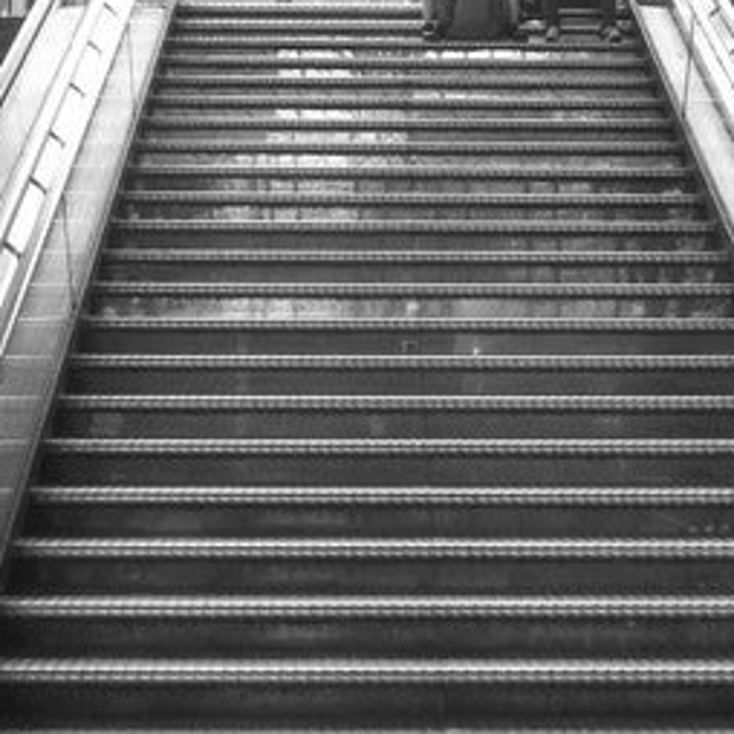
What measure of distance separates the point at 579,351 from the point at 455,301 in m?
0.55

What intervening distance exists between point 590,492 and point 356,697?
114 centimetres

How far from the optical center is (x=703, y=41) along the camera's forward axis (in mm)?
8084

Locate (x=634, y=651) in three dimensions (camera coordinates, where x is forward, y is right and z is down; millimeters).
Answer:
(4984, 786, 833)

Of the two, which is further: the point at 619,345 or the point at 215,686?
the point at 619,345

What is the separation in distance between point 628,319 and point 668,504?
1.12 meters

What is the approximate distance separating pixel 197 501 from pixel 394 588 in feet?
2.34

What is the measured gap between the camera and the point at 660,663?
4.86 meters

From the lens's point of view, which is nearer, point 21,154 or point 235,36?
point 21,154

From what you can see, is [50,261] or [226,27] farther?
[226,27]

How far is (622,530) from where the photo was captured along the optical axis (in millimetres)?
5444

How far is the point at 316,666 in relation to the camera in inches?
190

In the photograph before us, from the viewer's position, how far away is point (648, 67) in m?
8.92

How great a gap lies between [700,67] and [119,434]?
372 centimetres

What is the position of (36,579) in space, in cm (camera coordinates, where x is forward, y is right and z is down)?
(520, -102, 65)

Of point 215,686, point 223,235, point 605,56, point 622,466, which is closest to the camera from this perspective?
point 215,686

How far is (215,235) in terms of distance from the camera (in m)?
7.12

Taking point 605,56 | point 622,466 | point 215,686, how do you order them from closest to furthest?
point 215,686, point 622,466, point 605,56

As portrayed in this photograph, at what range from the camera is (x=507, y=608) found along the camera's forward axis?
16.3ft

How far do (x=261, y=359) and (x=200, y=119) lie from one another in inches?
94.5

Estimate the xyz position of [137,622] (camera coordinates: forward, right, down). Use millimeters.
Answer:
(4989, -676, 749)

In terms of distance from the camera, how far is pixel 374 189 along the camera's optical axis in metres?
7.66

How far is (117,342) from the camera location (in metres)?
6.39
